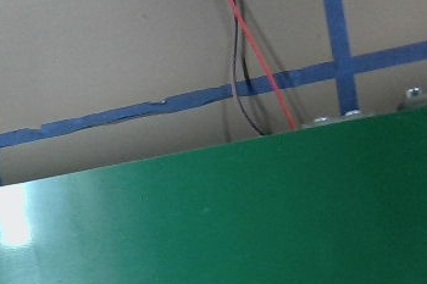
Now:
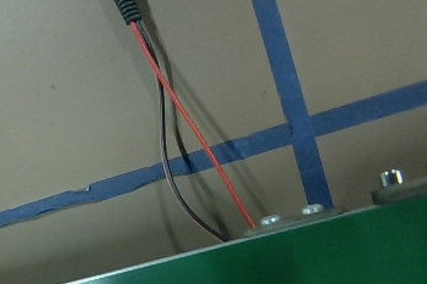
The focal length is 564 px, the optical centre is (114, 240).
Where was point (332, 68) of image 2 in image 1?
[374, 21]
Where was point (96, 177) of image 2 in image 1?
[172, 92]
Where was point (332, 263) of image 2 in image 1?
[365, 150]
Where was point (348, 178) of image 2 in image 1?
[375, 108]
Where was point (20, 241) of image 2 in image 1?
[100, 141]
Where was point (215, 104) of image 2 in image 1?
[277, 41]
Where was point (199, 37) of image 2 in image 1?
out of view
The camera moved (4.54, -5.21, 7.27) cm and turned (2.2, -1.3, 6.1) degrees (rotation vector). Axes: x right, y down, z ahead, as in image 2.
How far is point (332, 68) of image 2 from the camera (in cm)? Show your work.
In image 1: (374, 21)
Lens distortion: small
Corrected for the turn = (374, 21) rotated by (-2.2, 1.3, -6.1) degrees = (362, 17)
Disparity in y = 17 - 68 = -51 px
Pixels from centre = 17 - 240 = -223 px
Depth = (focal length * move down - pixels from centre * move ahead) / disparity = (564 * (-5.21) - (-223) * 7.27) / (-51) = (-2938.44 - (-1621.21)) / (-51) = -1317.23 / (-51) = 25.8 cm
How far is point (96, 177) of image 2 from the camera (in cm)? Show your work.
In image 1: (172, 92)
Lens distortion: small
Corrected for the turn = (172, 92) rotated by (-2.2, 1.3, -6.1) degrees = (170, 109)
Disparity in x = 170 - 96 = 74 px
Pixels from centre = 170 - 114 = 56 px
Depth = (focal length * move right - pixels from centre * move ahead) / disparity = (564 * 4.54 - 56 * 7.27) / 74 = (2560.56 - 407.12) / 74 = 2153.44 / 74 = 29.1 cm
